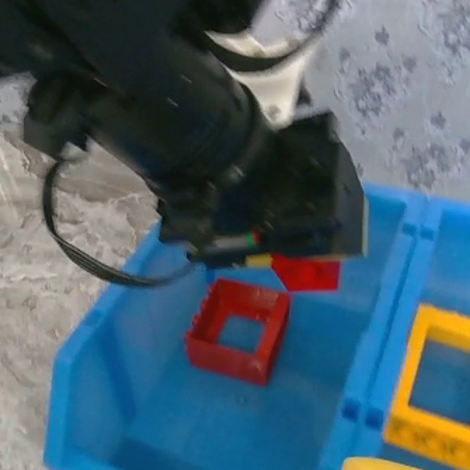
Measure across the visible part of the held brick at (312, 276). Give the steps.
Physical span: about 3.4 cm
Edges: (277, 274), (339, 278)
Span in pixels = sqrt((339 - 277)^2 + (278 - 274)^2) = 62 px
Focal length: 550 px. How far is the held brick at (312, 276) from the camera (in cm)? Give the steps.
Depth = focal length * physical span / span in pixels = 550 * 3.4 / 62 = 30.2 cm
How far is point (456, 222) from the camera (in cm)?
33.7
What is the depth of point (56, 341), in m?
0.439
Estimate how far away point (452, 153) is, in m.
0.476
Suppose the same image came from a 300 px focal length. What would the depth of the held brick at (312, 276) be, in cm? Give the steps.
Depth = focal length * physical span / span in pixels = 300 * 3.4 / 62 = 16.5 cm
